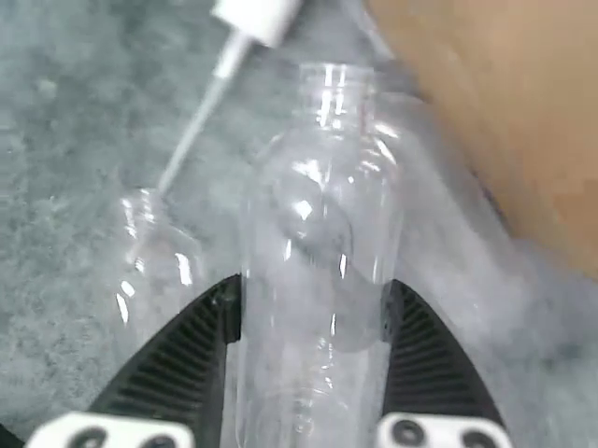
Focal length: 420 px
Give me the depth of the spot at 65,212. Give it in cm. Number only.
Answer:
17.5
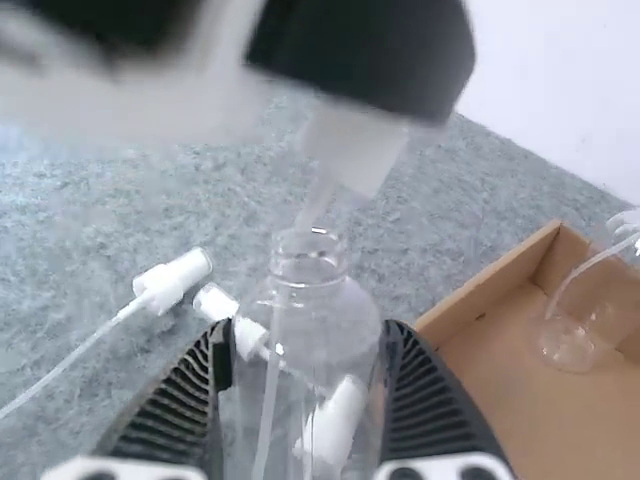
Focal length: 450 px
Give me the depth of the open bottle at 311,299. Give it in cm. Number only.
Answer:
11.7
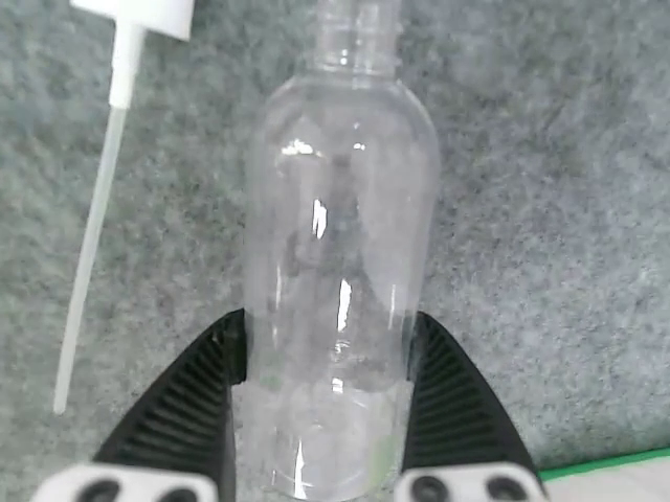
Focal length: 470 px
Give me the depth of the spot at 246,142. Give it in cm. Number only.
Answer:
13.0
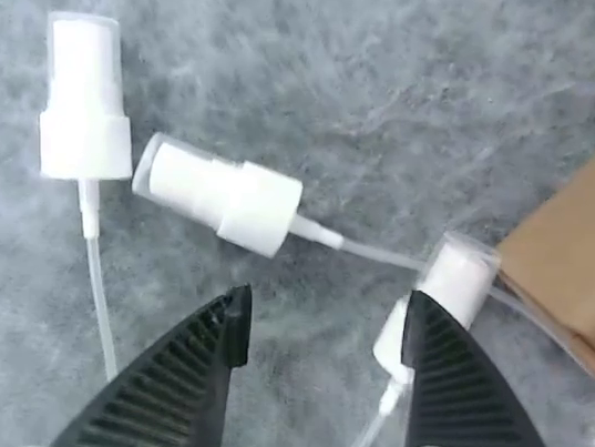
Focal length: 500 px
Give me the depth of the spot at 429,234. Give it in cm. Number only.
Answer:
15.0
